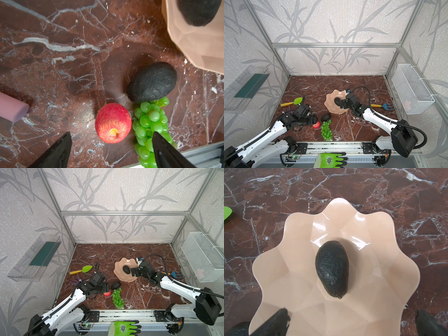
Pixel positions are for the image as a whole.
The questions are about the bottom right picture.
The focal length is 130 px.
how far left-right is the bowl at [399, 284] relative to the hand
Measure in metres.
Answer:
0.074 m right
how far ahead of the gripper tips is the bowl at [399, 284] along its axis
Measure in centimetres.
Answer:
7.9 cm
